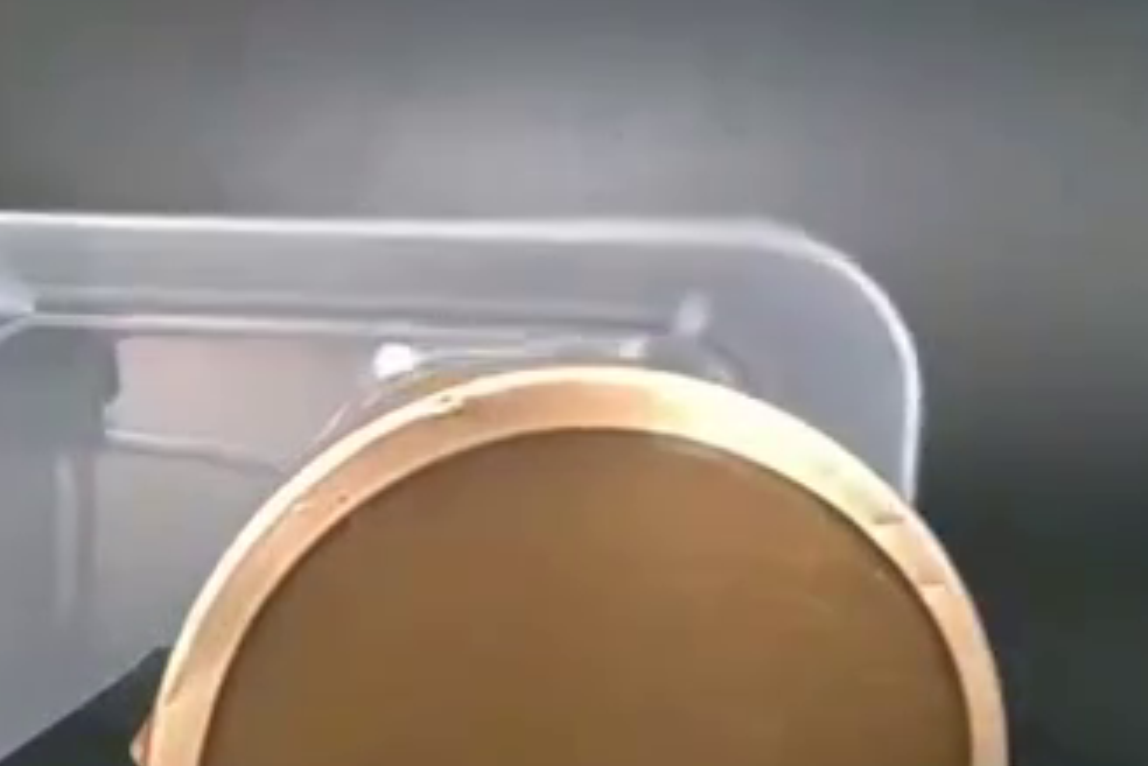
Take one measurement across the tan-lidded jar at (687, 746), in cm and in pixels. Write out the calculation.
Physical size ≈ 6.0 cm
Endpoints: (145, 746), (1002, 746)
Size in the image = 1002 - 145 = 857 px
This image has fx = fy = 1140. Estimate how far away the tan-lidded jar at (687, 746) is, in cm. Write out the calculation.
Depth = focal length × physical size / size in the image = 1140 × 6.0 / 857 = 8.0 cm
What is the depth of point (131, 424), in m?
0.25
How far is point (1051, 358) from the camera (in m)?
0.22
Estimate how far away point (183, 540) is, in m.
0.25
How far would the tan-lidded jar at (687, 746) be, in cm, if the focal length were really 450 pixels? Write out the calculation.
Depth = focal length × physical size / size in the image = 450 × 6.0 / 857 = 3.2 cm
